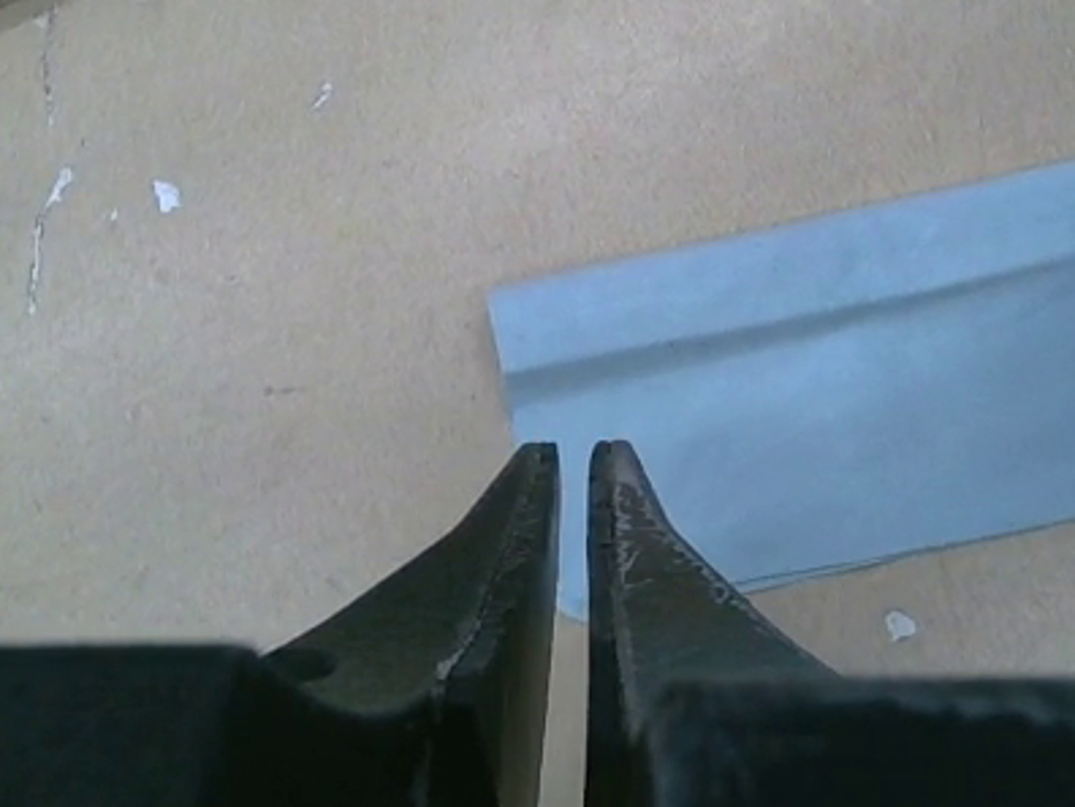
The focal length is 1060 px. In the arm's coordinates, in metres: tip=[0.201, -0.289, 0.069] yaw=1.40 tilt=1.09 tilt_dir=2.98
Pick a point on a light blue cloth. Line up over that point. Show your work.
Light blue cloth: pixel (845, 389)
Going straight down, the gripper lands at: (588, 494)
Offset right in the image ≈ 0.049 m
Offset up in the image ≈ 0.020 m
Image right, in the arm's axes = (cos(yaw), sin(yaw)) = (cos(1.40), sin(1.40)) = (0.170, 0.985)
Image up, in the arm's axes = (-sin(yaw), cos(yaw)) = (-0.985, 0.170)
Move = offset right × image right + offset up × image up = 0.049 × (0.170, 0.985) + 0.020 × (-0.985, 0.170) = (-0.011, 0.052) m
Goal = tip + move = (0.201, -0.289) + (-0.011, 0.052) = (0.190, -0.237) m
Distance to move = √((-0.011)² + 0.052²) = 0.053 m
Lined up before the move (within 0.02 m)? 0.053 ≥ 0.02, so no
